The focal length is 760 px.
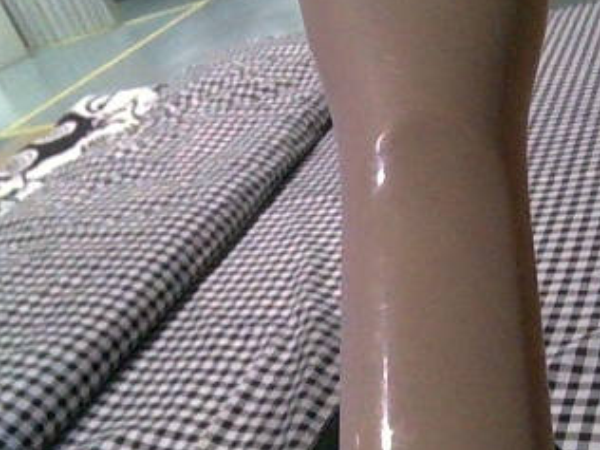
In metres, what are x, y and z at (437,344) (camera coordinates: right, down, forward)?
(0.014, 0.012, 0.074)

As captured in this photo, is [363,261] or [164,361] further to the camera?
[164,361]

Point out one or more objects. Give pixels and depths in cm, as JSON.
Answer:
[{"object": "pinkish brush handle", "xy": [431, 187], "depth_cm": 8.3}]

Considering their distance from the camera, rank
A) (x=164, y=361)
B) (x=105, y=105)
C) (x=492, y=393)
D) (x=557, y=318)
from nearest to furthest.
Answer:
(x=492, y=393) → (x=557, y=318) → (x=164, y=361) → (x=105, y=105)

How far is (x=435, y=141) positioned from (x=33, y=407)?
85.3cm

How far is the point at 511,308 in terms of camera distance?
0.250ft

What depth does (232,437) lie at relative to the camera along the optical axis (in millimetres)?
760

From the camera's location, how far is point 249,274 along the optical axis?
41.47 inches

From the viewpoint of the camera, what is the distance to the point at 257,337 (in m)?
0.906

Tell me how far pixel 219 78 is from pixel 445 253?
167.8cm

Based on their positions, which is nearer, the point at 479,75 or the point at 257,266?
the point at 479,75

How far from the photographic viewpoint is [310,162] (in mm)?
1322

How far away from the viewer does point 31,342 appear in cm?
96.0

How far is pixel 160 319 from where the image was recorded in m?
1.022

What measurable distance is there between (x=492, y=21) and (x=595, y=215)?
0.815 meters

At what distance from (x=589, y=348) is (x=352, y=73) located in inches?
25.60

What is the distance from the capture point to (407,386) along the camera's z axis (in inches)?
2.89

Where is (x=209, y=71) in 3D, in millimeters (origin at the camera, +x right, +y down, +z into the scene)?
(-203, -352, 1788)
